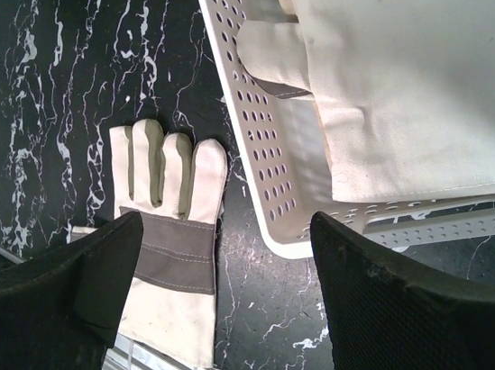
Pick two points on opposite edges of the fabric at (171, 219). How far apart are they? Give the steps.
Real size ≈ 24.6 cm
Opposite edges: (167, 135), (178, 359)
Size in pixels = √((178 − 167)² + (359 − 135)²) = 224 px
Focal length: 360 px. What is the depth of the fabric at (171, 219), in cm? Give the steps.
Distance = focal length × real size / size in pixels = 360 × 24.6 / 224 = 39.5 cm
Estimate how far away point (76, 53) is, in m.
0.415
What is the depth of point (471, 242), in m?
0.264
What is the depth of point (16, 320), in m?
0.062
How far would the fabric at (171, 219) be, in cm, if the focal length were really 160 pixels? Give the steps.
Distance = focal length × real size / size in pixels = 160 × 24.6 / 224 = 17.6 cm
